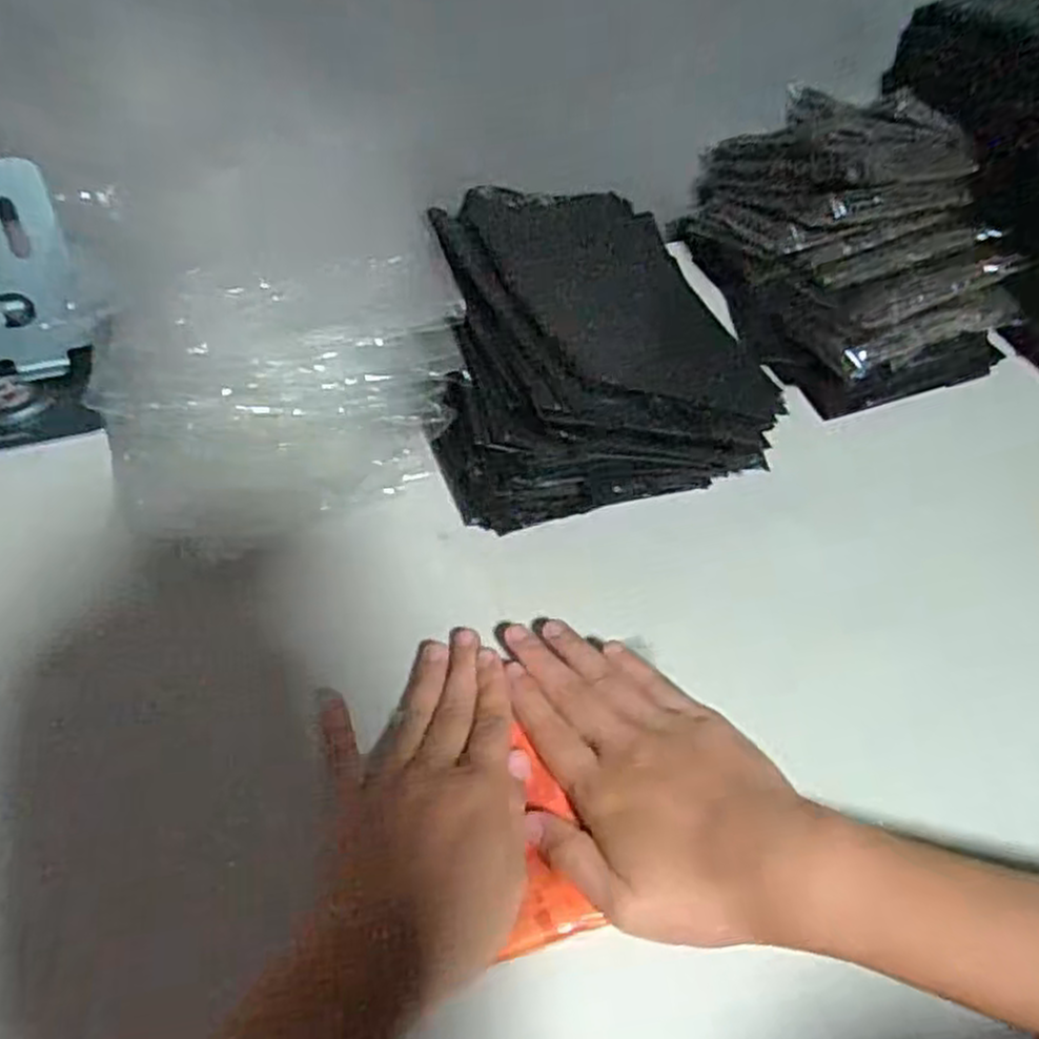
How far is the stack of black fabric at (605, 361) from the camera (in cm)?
56.1
